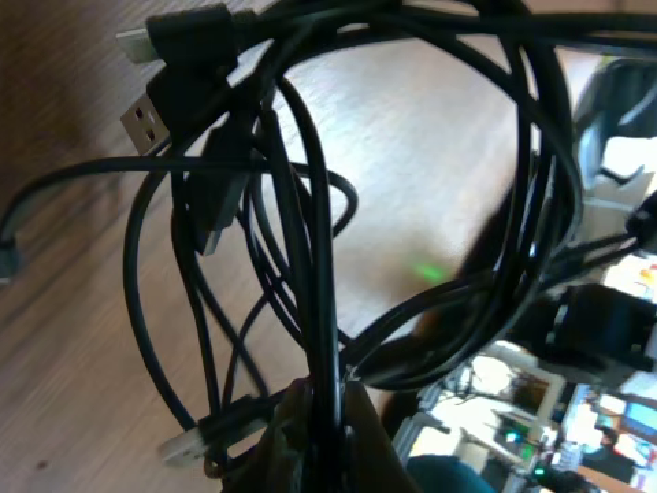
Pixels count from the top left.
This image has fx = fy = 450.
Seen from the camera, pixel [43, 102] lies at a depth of 0.15 m.
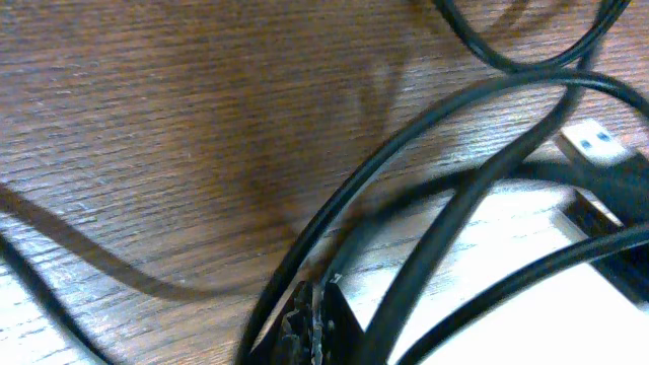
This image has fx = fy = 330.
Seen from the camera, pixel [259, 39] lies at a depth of 0.07 m.
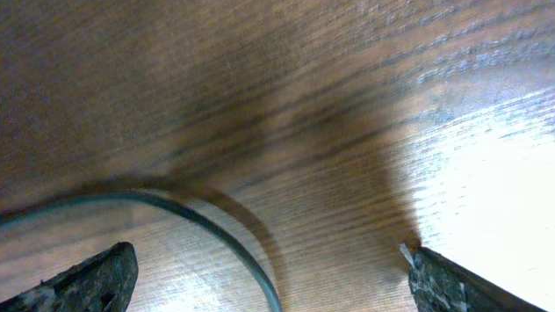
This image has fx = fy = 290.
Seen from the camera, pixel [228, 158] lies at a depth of 0.10 m.
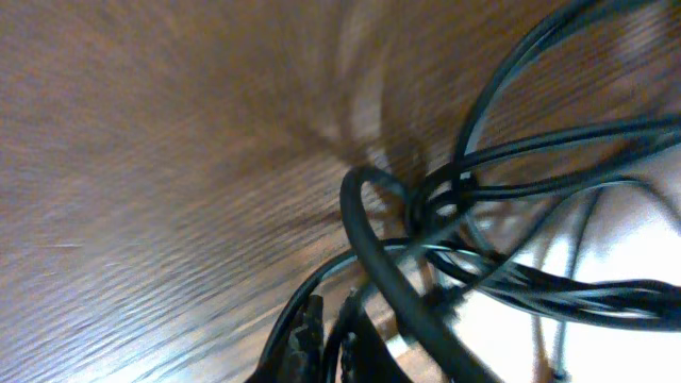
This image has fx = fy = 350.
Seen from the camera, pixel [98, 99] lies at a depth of 0.08 m.
